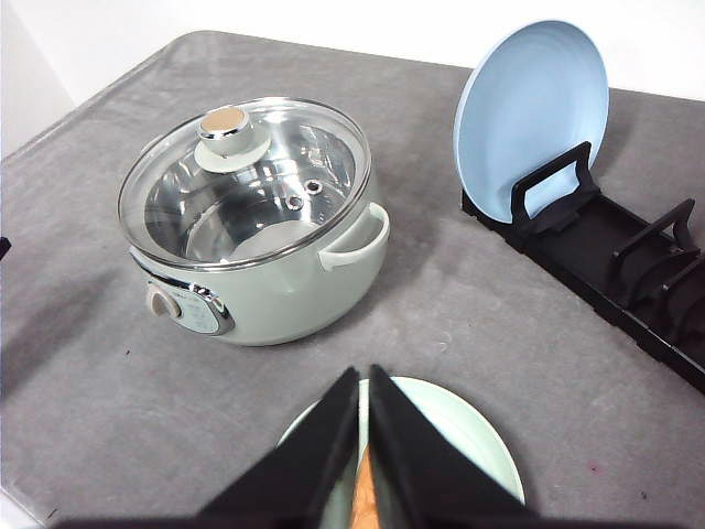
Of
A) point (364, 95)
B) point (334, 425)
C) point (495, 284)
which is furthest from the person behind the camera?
point (364, 95)

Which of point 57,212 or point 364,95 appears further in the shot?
point 364,95

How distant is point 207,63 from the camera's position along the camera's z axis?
926mm

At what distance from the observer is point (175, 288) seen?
419 millimetres

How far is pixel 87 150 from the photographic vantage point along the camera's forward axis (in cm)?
78.4

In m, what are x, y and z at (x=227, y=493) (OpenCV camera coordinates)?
(-0.019, 0.033, 0.072)

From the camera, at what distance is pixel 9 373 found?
1.726 ft

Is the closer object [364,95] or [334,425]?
[334,425]

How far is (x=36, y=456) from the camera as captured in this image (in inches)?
18.14

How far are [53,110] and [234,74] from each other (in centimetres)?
90.6

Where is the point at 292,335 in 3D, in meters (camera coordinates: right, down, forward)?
(-0.065, 0.068, 0.466)

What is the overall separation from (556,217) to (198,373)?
40.5 centimetres

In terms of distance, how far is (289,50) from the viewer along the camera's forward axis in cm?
91.5

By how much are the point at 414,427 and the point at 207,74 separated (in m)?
0.930

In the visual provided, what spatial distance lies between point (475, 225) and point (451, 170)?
10.3cm

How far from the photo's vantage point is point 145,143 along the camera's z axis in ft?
2.550

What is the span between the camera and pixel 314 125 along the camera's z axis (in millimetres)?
527

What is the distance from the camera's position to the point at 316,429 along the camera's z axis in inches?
3.58

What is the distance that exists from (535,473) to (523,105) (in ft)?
1.157

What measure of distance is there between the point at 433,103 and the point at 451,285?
342mm

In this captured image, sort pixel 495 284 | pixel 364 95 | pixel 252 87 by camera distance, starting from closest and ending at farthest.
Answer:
pixel 495 284
pixel 364 95
pixel 252 87

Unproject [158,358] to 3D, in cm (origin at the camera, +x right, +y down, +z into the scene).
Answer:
(-20.9, 9.8, 51.2)

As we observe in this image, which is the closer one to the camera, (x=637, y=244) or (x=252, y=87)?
(x=637, y=244)
